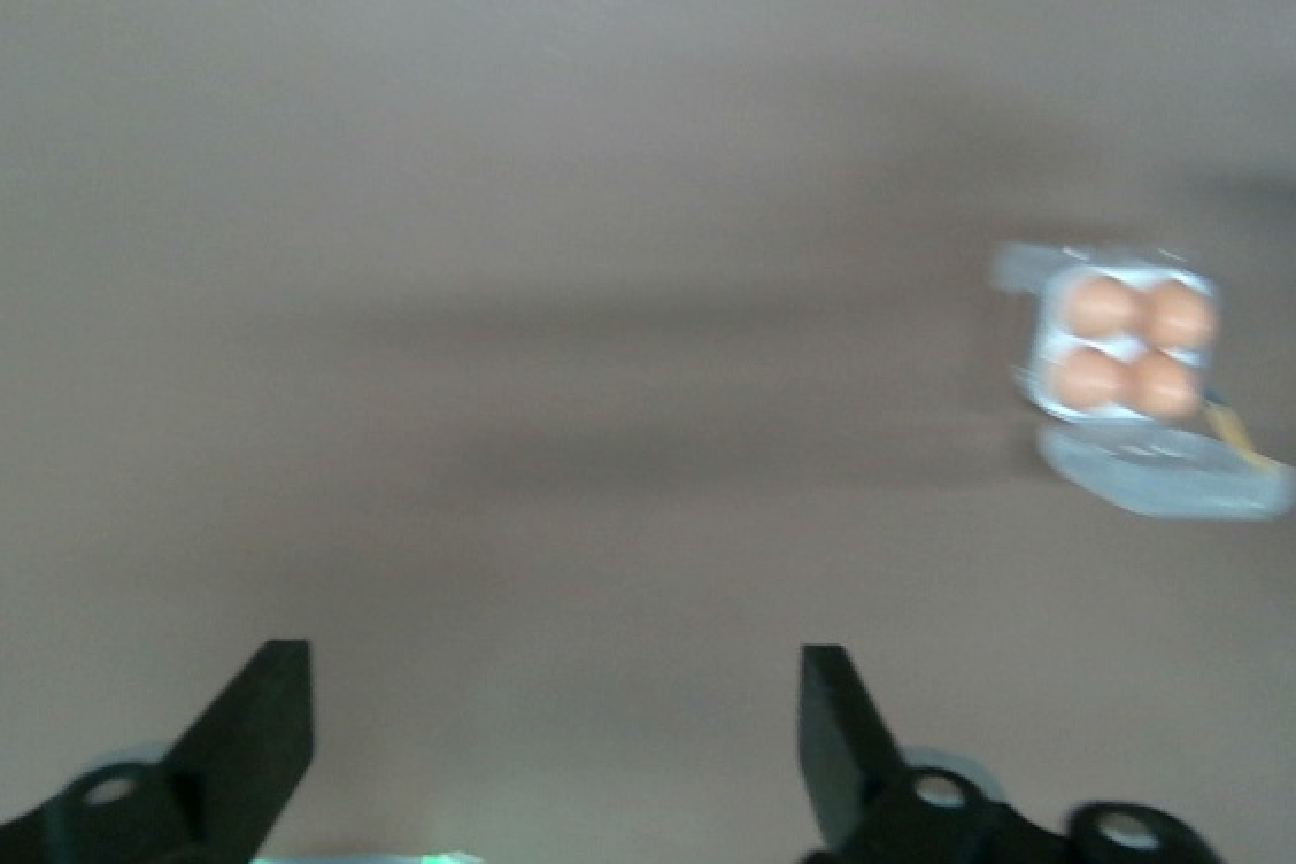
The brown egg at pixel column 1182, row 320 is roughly 4.4 cm across.
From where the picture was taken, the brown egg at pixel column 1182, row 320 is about 54.0 cm away.
